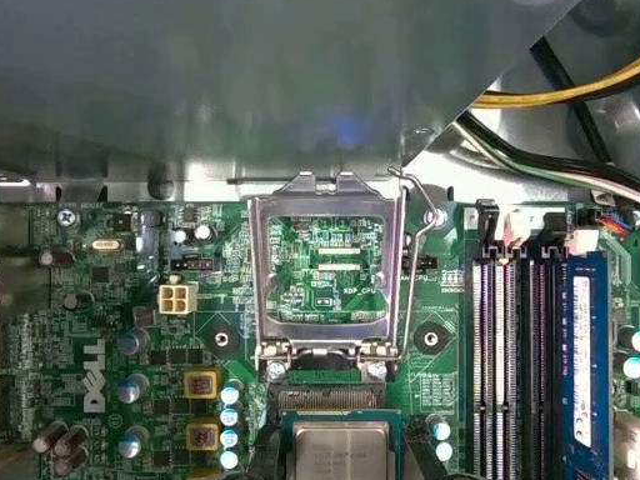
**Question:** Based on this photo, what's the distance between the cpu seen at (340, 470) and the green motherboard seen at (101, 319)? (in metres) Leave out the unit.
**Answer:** 0.098

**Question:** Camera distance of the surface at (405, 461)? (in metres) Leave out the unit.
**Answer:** 0.144

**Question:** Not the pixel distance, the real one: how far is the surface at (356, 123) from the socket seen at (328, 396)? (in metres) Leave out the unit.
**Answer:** 0.103

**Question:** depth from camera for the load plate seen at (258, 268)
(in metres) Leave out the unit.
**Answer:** 0.159

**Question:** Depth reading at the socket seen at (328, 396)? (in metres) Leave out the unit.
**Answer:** 0.172

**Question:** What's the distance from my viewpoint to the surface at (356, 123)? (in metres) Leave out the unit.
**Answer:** 0.107

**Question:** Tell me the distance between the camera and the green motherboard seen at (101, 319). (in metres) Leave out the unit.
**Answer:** 0.176

